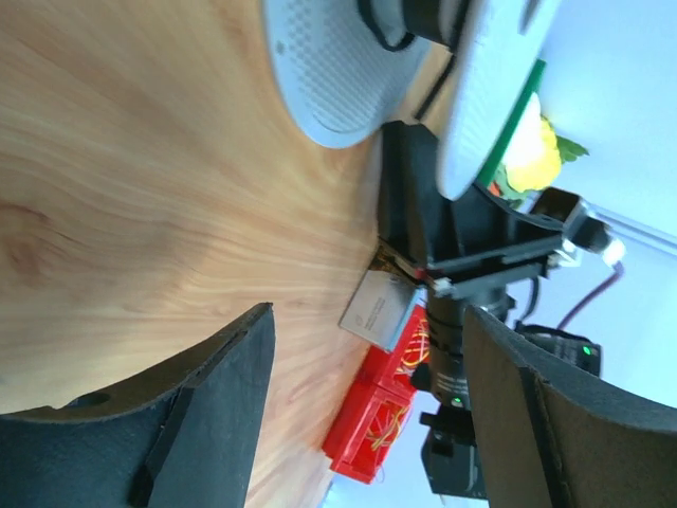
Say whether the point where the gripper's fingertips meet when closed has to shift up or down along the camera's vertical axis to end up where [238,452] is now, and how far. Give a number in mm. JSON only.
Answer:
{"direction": "down", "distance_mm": 28}

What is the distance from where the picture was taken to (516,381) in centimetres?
9.0

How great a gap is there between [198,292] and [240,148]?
5.6 centimetres

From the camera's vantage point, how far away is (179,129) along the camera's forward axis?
131 millimetres

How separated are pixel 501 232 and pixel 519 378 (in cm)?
20.2

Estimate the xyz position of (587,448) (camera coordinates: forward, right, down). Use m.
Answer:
(0.060, 0.035, 0.027)

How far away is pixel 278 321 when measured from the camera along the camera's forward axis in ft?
0.868

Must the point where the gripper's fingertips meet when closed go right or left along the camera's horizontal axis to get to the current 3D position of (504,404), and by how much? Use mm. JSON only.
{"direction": "right", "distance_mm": 27}

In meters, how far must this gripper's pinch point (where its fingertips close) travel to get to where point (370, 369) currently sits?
0.484

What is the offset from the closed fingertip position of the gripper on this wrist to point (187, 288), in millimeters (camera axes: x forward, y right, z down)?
(19, -63, -6)

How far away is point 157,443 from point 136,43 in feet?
0.286

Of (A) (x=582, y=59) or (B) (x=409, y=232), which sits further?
(A) (x=582, y=59)

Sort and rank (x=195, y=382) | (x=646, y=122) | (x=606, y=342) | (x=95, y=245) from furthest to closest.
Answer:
(x=606, y=342)
(x=646, y=122)
(x=95, y=245)
(x=195, y=382)

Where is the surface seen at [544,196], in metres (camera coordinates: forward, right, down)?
(0.343, 0.159, -0.045)

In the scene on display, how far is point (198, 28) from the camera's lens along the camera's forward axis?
121 mm

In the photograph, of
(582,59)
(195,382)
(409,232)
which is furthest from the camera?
(582,59)

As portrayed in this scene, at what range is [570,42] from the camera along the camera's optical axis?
0.401m

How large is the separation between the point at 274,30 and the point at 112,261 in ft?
0.282

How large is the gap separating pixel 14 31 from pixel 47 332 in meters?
0.071

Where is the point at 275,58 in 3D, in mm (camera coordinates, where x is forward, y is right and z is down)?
(154, -21, -65)

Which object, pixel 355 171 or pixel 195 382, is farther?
pixel 355 171

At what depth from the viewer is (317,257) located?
0.278m

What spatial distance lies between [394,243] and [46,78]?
8.95 inches

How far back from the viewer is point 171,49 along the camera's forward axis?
11.7 cm

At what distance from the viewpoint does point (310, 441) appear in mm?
512

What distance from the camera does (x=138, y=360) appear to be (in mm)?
160
